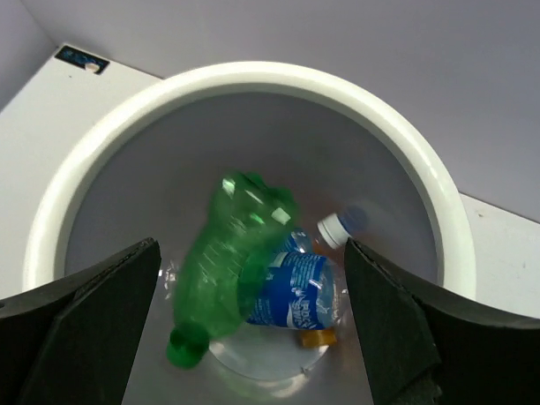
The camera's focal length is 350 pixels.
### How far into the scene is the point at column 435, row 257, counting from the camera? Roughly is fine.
About 8 inches from the camera.

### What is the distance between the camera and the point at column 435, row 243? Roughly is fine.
Approximately 8 inches.

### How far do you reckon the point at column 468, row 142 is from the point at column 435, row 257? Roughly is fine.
roughly 11 inches

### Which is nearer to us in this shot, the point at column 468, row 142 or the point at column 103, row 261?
The point at column 103, row 261 is the nearer one.

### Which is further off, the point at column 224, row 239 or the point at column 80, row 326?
The point at column 224, row 239 lies farther out.

